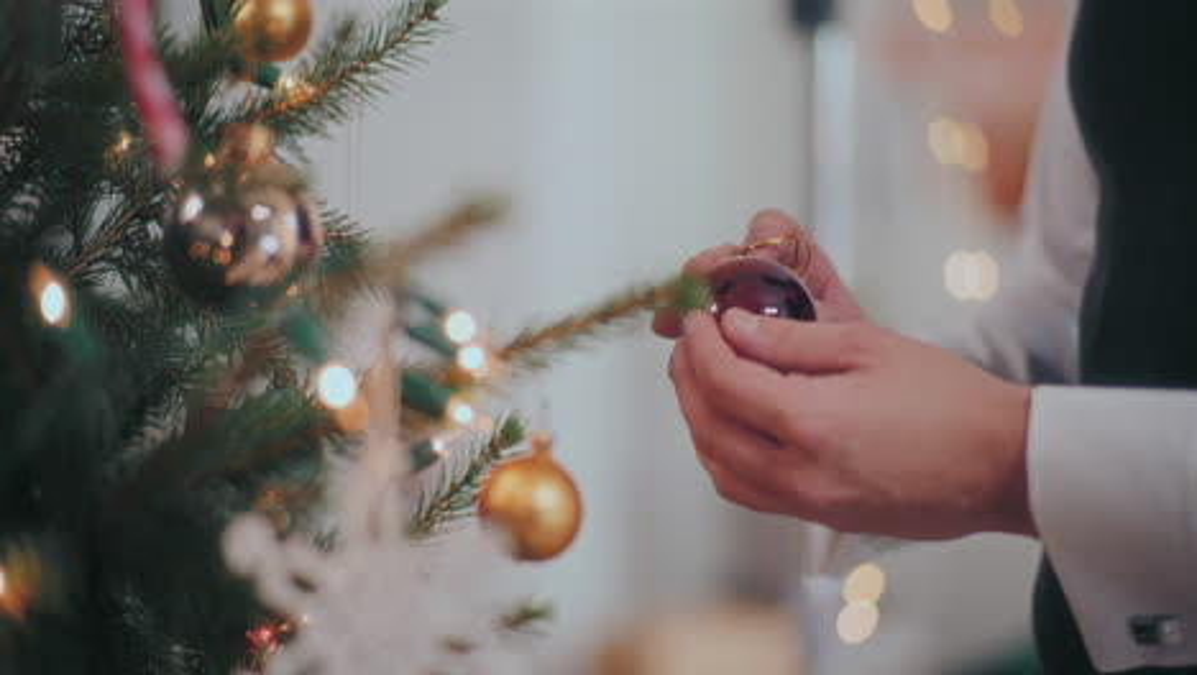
Width of the gold ornament ball at <533, 504> please. Give it in cm. Format: JSON
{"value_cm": 4.1}
Width of the hanging bauble at <241, 236> please. Give it in cm. Format: JSON
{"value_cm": 5.7}
If I'm looking through this camera, how far away is the hanging bauble at <241, 236>? Give it in cm. Format: JSON
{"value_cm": 59.9}
